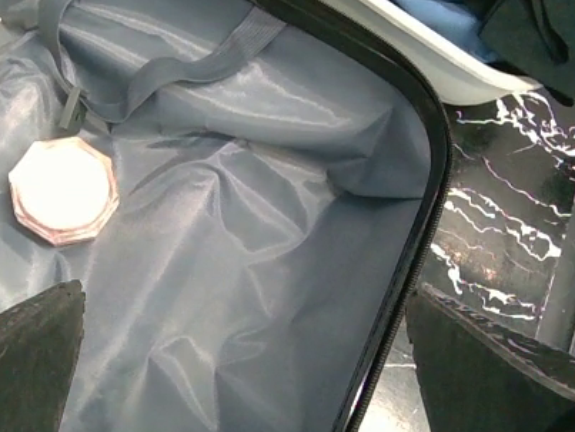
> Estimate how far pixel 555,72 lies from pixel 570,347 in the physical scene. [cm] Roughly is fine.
21 centimeters.
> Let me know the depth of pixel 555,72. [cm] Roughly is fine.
40 centimeters.
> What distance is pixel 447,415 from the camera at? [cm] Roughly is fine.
12 centimeters.
